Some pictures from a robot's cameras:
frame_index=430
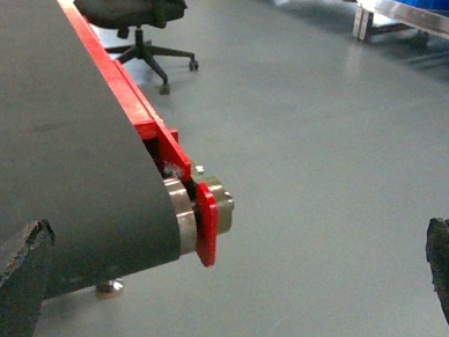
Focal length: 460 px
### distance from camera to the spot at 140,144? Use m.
0.544m.

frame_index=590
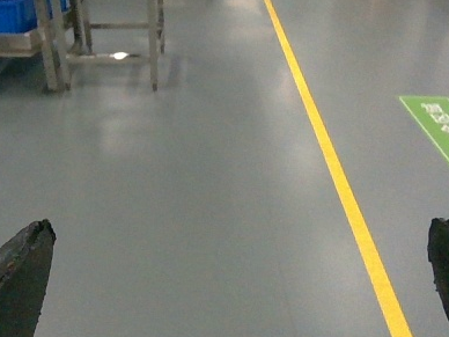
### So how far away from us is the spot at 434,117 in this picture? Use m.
2.319m.

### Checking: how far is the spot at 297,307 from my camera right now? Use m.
1.331m.

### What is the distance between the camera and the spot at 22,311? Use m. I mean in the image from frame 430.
0.086m.

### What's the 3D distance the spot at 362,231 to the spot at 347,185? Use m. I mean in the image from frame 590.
0.259m.

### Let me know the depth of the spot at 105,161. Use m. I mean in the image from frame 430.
0.513m.

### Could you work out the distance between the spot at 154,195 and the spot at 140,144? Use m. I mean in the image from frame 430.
0.091m.

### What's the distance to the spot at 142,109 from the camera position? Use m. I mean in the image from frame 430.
0.621m.

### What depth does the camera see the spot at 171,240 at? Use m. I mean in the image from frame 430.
0.475m.

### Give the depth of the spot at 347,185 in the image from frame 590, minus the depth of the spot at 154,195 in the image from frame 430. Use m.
1.338m.

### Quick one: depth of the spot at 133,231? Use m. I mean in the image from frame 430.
0.455m.

